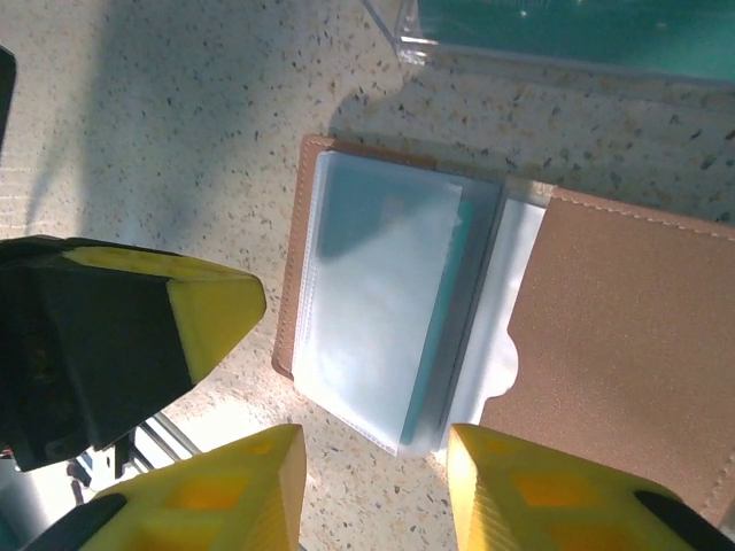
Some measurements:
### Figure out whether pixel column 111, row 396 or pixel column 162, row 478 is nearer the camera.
Pixel column 162, row 478.

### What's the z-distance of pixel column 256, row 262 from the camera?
8.3 inches.

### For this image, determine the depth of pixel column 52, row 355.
5.1 inches.

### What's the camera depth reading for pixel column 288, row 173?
7.5 inches.

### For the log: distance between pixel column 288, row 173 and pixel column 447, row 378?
4.2 inches.

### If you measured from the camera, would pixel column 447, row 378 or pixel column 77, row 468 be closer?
Pixel column 447, row 378.

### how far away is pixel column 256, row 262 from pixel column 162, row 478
5.9 inches.

